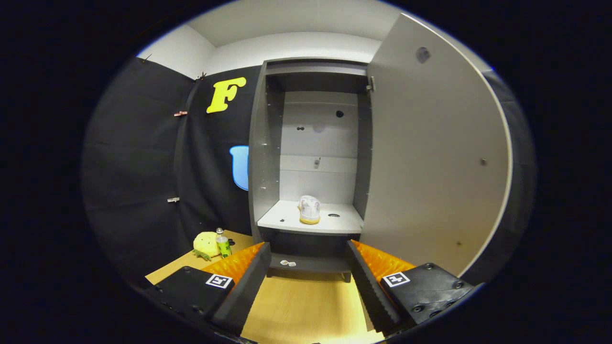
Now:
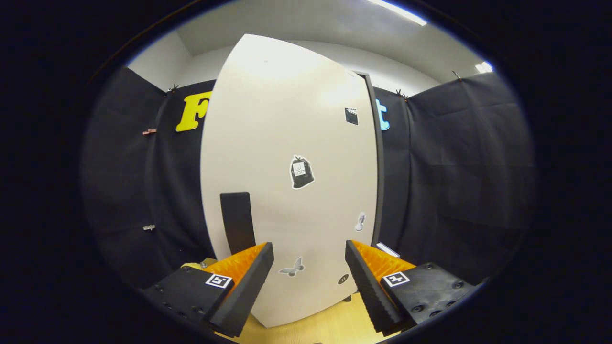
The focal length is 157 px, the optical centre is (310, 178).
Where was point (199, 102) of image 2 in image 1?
[228, 87]
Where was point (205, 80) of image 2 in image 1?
[233, 68]
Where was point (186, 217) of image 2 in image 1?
[212, 190]
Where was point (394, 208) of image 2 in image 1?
hidden
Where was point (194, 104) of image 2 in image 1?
[223, 89]
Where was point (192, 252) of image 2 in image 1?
[213, 224]
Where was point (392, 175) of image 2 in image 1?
hidden
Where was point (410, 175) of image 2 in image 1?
hidden
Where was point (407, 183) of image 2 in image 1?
hidden
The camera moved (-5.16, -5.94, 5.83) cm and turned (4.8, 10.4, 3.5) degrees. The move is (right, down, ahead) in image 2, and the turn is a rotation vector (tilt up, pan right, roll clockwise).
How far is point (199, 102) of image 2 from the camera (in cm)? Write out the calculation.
Match in image 1: (228, 87)
Lens distortion: too large to triangulate
Estimated depth ~ 64.1 cm
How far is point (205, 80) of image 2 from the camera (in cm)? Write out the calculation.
Match in image 1: (233, 68)
Lens distortion: too large to triangulate
Estimated depth ~ 64.4 cm
